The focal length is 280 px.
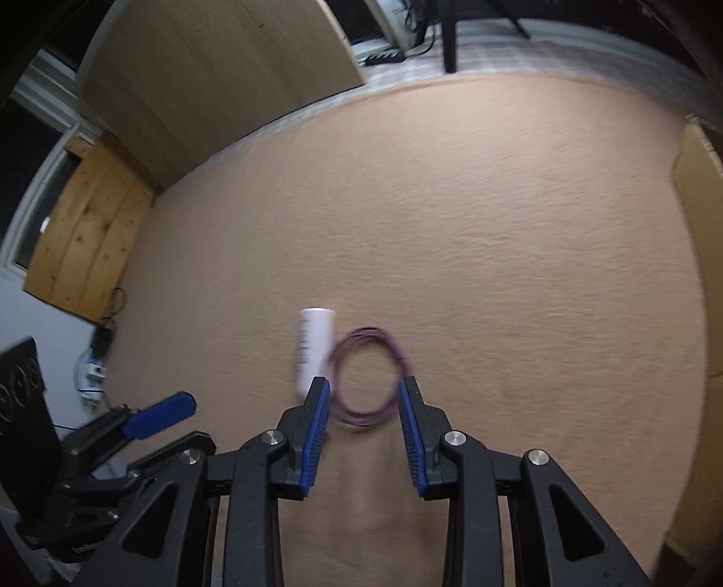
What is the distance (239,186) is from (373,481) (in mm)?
345

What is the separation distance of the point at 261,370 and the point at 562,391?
7.51 inches

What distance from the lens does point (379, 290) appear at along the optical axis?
16.8 cm

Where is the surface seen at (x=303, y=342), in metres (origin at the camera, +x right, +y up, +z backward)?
(-0.036, -0.017, -0.167)

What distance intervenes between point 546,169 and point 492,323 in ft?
0.387

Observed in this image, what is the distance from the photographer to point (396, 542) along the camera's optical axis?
11.4 centimetres

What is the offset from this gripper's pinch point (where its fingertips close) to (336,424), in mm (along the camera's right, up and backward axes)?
(-16, -28, -24)

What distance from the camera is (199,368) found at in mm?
228

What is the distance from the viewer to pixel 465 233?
0.154 metres

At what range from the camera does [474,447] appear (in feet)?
0.233

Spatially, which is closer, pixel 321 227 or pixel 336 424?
pixel 336 424

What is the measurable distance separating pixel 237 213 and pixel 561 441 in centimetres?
34.6

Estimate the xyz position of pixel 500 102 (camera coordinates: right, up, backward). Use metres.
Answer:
(0.123, 0.188, -0.172)

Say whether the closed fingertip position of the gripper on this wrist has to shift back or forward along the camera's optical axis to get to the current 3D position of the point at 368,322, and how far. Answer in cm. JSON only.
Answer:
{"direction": "forward", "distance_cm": 3.6}

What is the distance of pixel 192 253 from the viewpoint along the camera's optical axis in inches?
12.07

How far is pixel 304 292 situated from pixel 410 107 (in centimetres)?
20.7

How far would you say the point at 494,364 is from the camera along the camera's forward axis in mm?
127

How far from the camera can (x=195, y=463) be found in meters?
0.062

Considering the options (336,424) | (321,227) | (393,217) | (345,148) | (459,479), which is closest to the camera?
(459,479)

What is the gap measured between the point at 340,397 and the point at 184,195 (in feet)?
1.661

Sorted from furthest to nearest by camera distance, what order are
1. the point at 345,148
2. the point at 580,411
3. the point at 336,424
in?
the point at 345,148 → the point at 336,424 → the point at 580,411

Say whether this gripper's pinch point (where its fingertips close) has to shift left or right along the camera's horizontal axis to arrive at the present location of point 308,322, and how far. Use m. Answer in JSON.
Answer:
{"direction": "left", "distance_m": 0.034}

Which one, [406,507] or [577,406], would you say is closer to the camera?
[577,406]

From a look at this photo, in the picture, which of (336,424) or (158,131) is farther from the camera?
(158,131)

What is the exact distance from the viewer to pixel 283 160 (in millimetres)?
276

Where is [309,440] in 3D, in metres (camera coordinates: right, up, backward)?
(-0.016, -0.039, -0.078)

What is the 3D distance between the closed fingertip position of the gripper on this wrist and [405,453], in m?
0.042
